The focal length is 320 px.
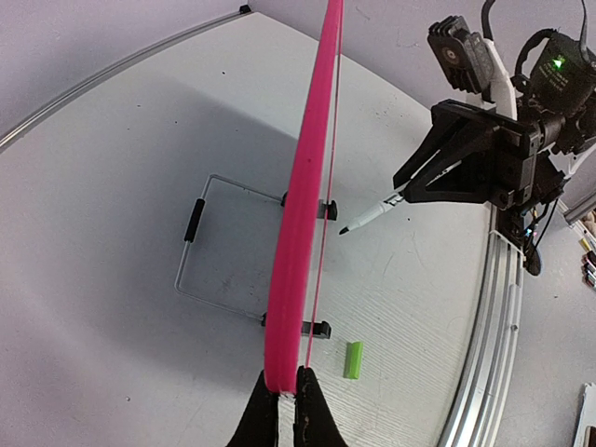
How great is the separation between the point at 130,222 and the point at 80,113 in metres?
0.219

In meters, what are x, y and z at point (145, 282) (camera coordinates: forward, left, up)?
(0.307, 0.153, -0.068)

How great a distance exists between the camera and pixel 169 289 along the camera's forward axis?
0.311 m

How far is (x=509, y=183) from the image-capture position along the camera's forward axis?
0.677ft

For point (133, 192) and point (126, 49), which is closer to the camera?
point (133, 192)

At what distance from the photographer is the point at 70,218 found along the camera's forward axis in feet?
1.026

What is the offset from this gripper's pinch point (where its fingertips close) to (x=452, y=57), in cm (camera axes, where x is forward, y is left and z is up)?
(8.8, -11.3, 16.4)

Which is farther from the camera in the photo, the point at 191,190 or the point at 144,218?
the point at 191,190

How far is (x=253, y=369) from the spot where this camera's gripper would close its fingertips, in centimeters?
22.8

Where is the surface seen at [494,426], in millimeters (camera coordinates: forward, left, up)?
(307, -282, -286)

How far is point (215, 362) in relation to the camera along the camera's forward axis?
28.7 cm

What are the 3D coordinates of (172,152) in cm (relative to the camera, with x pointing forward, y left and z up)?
(40.2, 15.8, 8.8)

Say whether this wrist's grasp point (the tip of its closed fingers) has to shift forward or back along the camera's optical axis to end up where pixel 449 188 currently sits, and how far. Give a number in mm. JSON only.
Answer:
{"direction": "forward", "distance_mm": 126}

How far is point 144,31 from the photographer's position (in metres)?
0.501

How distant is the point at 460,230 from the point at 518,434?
0.351m

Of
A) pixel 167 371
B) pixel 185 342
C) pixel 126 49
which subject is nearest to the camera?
pixel 167 371

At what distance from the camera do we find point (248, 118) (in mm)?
474

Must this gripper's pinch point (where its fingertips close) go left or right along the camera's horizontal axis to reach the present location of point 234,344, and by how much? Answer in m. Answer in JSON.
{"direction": "left", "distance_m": 0.057}

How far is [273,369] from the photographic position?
1.96 inches

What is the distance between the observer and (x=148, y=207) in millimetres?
352

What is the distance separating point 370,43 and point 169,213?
0.607 metres

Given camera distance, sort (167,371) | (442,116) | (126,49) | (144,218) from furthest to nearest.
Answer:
(126,49)
(144,218)
(167,371)
(442,116)

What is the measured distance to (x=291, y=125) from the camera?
491 mm

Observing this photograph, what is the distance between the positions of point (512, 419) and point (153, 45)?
0.909 meters

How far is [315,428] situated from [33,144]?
1.609 ft

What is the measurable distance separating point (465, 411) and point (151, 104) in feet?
2.046

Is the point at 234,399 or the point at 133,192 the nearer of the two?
the point at 234,399
